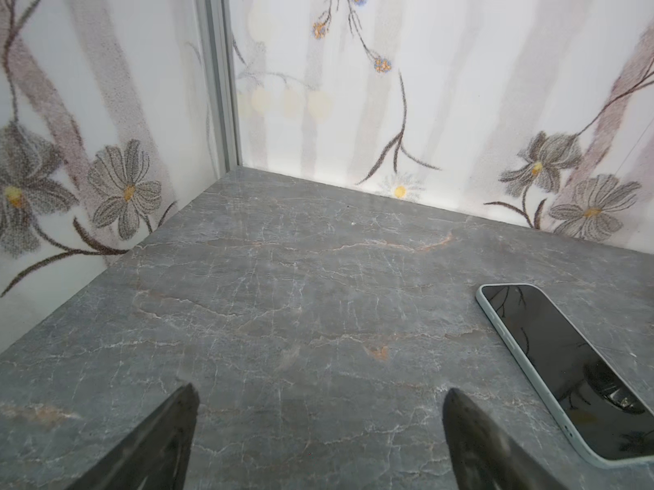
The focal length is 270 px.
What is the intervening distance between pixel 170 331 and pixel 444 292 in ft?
0.89

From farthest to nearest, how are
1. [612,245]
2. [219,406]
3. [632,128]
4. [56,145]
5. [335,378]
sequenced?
1. [612,245]
2. [632,128]
3. [56,145]
4. [335,378]
5. [219,406]

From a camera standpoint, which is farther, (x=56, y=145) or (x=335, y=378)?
(x=56, y=145)

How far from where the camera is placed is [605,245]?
0.41 metres

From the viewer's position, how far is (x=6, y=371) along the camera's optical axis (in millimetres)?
194

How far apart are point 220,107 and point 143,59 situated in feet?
0.46

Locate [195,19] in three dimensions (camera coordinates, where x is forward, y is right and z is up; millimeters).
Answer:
(369, -182, 292)

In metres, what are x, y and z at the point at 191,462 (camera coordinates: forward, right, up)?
(0.167, -0.084, -0.125)

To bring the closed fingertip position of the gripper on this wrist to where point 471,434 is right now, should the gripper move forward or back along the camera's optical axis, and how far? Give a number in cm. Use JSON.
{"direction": "back", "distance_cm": 1.8}

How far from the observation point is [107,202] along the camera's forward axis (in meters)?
0.30

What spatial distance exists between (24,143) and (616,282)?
635mm

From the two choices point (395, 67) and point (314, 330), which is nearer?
point (314, 330)

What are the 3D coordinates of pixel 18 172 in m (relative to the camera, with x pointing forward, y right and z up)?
(0.224, -0.263, 0.058)

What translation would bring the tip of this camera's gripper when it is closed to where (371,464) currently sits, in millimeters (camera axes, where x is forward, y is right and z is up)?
(83, 32, -82)

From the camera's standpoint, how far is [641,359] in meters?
0.26

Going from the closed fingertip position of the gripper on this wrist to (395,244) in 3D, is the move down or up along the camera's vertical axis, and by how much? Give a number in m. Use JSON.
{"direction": "up", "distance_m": 0.050}

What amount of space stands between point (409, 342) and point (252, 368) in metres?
0.14

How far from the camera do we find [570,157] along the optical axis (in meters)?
0.41

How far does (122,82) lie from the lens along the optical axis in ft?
0.96

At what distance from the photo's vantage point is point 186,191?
423 millimetres

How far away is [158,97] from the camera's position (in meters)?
0.34

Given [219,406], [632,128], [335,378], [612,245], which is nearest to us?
[219,406]

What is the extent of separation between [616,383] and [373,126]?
387 mm

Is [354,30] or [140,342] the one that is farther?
[354,30]

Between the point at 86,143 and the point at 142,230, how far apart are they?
11.9 centimetres

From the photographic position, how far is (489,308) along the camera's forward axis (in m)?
0.28

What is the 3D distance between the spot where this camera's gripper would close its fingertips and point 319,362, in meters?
0.14
